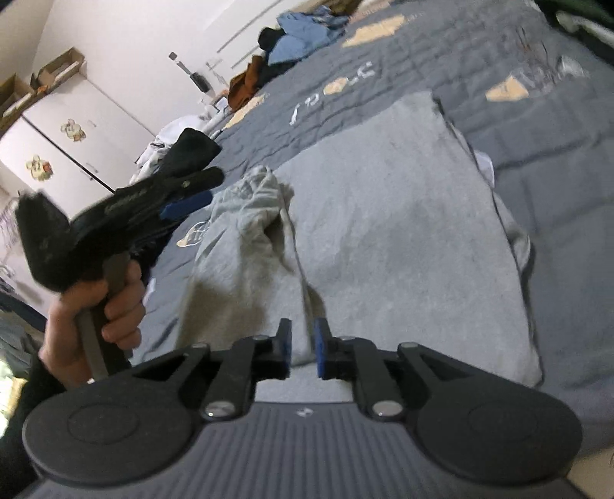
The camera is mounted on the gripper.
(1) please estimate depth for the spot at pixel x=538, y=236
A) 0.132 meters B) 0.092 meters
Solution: A) 0.132 meters
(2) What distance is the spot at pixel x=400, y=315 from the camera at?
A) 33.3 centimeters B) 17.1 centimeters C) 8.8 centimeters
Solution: B) 17.1 centimeters
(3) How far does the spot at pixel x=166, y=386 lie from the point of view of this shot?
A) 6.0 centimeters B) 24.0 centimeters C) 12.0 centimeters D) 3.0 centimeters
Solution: A) 6.0 centimeters
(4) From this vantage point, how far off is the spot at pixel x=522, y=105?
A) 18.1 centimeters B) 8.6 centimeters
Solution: A) 18.1 centimeters
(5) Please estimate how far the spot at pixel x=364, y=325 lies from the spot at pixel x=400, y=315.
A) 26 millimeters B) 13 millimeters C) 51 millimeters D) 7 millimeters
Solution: A) 26 millimeters
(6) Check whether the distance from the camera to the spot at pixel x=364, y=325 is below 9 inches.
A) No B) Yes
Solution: B) Yes
